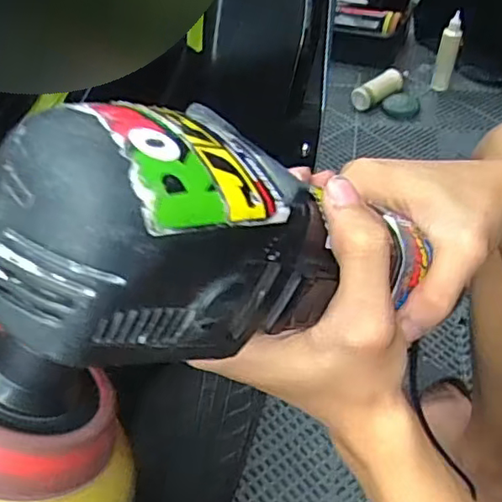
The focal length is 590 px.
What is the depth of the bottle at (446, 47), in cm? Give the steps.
Opposite edges: (458, 11), (435, 92)
True size ≈ 23.0 cm
Size in the image = √((458 - 435)² + (92 - 11)²) = 84 px
Depth = focal length · true size / size in the image = 590 · 23.0 / 84 = 161.5 cm
